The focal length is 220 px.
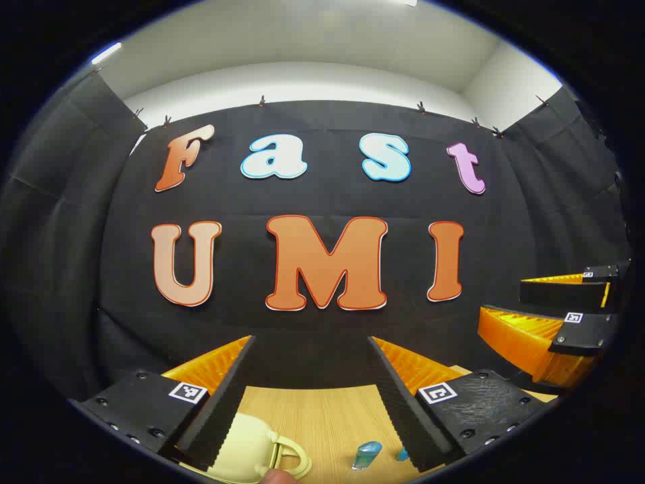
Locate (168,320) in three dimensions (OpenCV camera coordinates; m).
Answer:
(-0.560, 0.324, 0.588)

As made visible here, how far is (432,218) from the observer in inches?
28.26

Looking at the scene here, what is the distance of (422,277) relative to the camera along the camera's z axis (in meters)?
0.69

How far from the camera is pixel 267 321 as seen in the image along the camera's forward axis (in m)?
0.63

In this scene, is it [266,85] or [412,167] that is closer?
[412,167]

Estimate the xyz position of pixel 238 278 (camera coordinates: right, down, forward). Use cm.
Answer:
(-26.4, 13.0, 63.0)

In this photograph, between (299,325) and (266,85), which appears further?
(266,85)

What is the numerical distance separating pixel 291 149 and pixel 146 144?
2.663 feet

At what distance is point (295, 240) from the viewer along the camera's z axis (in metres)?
0.66

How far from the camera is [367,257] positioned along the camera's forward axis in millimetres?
674

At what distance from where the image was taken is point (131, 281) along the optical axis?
0.58m

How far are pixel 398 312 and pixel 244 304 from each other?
51.3 cm

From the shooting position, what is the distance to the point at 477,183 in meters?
0.75

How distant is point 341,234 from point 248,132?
0.61m

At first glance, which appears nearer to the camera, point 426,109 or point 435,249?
point 435,249

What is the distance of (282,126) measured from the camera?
758 mm

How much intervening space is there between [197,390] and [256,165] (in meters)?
0.78
